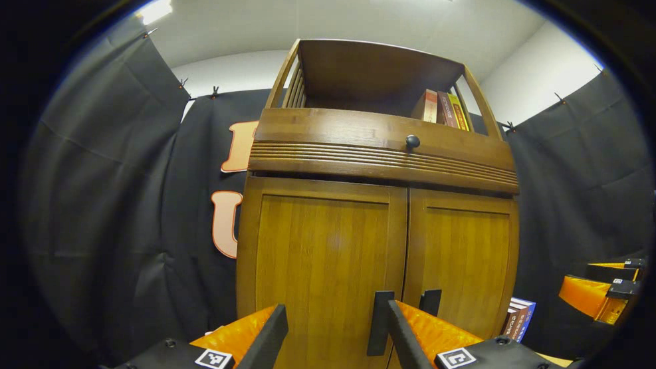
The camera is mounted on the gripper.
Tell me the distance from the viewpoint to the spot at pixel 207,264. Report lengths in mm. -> 825 mm
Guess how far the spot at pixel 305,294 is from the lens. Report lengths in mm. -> 294 mm
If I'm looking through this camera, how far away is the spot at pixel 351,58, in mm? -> 635 mm
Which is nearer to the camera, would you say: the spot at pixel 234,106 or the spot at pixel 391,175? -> The spot at pixel 391,175
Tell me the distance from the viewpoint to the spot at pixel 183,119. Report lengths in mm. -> 962 mm
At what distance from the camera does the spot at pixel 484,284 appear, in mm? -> 290 mm
